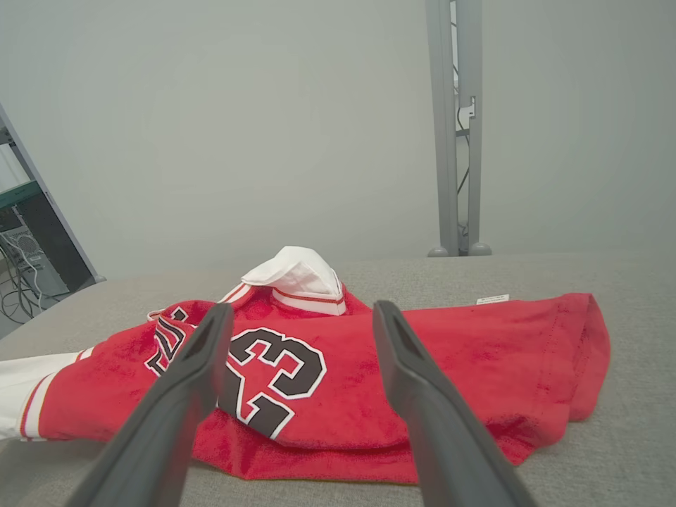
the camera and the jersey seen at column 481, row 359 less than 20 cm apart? no
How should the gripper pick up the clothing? Pinch a raised fold of the fabric gently and lift slowly so it doesn't slip or snag.
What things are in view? A red and white garment lies on a grey surface, with a pale panel, a metal post and some cables behind it and two gripper fingers in front.
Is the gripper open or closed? Open
